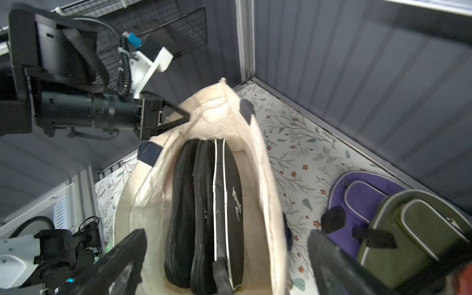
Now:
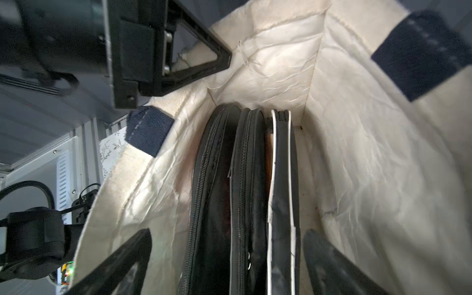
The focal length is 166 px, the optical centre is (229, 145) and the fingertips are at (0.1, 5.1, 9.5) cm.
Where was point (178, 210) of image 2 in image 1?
[165, 205]
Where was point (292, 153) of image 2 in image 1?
[226, 158]
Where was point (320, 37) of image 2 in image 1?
[229, 104]
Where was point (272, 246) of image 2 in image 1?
[215, 202]
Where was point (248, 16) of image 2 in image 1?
[194, 99]
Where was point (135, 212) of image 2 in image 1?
[141, 199]
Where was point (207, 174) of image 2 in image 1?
[181, 175]
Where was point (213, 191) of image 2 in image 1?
[185, 184]
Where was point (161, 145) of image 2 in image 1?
[155, 160]
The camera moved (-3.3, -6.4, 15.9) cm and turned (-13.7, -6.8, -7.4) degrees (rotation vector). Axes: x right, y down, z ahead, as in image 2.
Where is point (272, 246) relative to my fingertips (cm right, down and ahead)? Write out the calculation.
Same point in image 1: (215, 202)
Lens distortion: small
Without the rotation = (215, 202) rotated by (13.7, 6.8, 7.4) degrees = (231, 159)
Disparity in y = 159 - 246 = -87 px
Pixels from centre = 159 - 145 = 14 px
Depth = (focal length × move down - pixels from centre × move ahead) / disparity = (166 × (-6.4) - 14 × 15.9) / (-87) = (-1062.4 - 222.6) / (-87) = -1285 / (-87) = 14.8 cm
Right of the camera ≈ 3.8 cm
Down from the camera ≈ 8.5 cm
Offset = (right, down, depth) - fingertips = (3.8, 8.5, 14.8) - (0.1, 5.1, 9.5) = (3.7, 3.4, 5.3) cm
Between the fingers? no
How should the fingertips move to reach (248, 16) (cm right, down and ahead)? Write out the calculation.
Same point in image 1: (194, 99)
Lens distortion: small
Without the rotation = (194, 99) rotated by (13.7, 6.8, 7.4) degrees = (221, 50)
Disparity in y = 50 - 16 = 34 px
Pixels from centre = 50 - 145 = -95 px
Depth = (focal length × move down - pixels from centre × move ahead) / disparity = (166 × (-6.4) - (-95) × 15.9) / 34 = (-1062.4 - (-1510.5)) / 34 = 448.1 / 34 = 13.2 cm
Right of the camera ≈ 1.5 cm
Down from the camera ≈ -9.5 cm
Offset = (right, down, depth) - fingertips = (1.5, -9.5, 13.2) - (0.1, 5.1, 9.5) = (1.4, -14.6, 3.7) cm
Between the fingers? no
